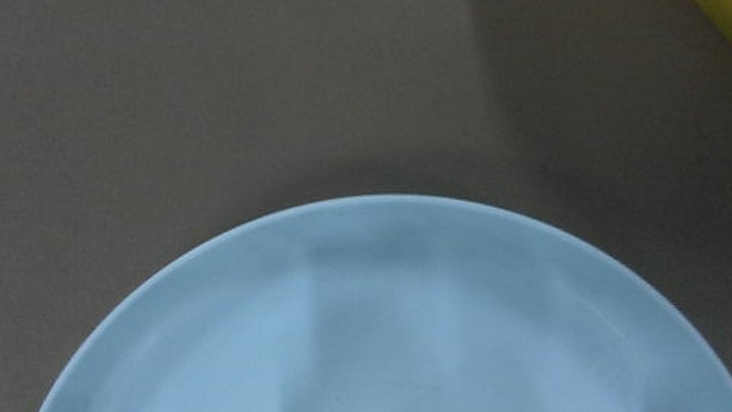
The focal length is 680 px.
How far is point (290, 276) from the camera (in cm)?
16.5
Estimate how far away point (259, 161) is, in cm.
17.5
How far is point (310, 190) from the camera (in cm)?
17.5
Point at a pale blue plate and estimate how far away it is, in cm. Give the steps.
Position in the image: (330, 329)
Endpoints: (62, 376), (728, 376)
Span in the image = 728 − 62 = 666 px
Actual span ≈ 15.0 cm
Depth = focal length × actual span / span in the image = 680 × 15.0 / 666 = 15.3 cm
